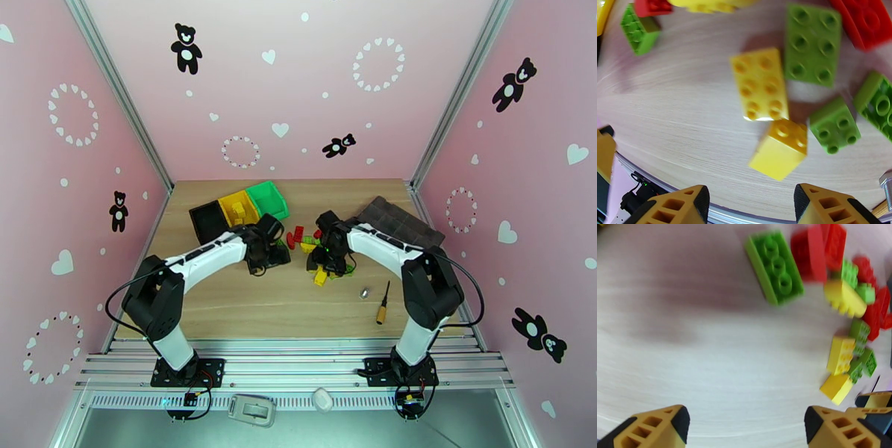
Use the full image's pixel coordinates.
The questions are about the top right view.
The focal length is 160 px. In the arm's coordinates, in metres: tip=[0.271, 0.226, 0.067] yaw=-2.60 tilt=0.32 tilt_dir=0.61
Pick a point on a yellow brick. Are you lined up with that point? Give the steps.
Yellow brick: pixel (779, 149)
Spot straight below the gripper: (764, 163)
Gap right in the picture: about 0.010 m
Gap up in the picture: about 0.016 m
Picture right, in the arm's axes = (cos(yaw), sin(yaw)) = (cos(-2.60), sin(-2.60)) = (-0.857, -0.516)
Picture up, in the arm's axes = (-sin(yaw), cos(yaw)) = (0.516, -0.857)
Move = gap right * picture right + gap up * picture up = 0.010 * (-0.857, -0.516) + 0.016 * (0.516, -0.857) = (0.000, -0.019) m
Goal = tip + move = (0.271, 0.226) + (0.000, -0.019) = (0.271, 0.207) m
Distance to move = sqrt(0.000^2 + (-0.019)^2) = 0.019 m
Lined up (within 0.02 m)? 0.019 < 0.02, so yes
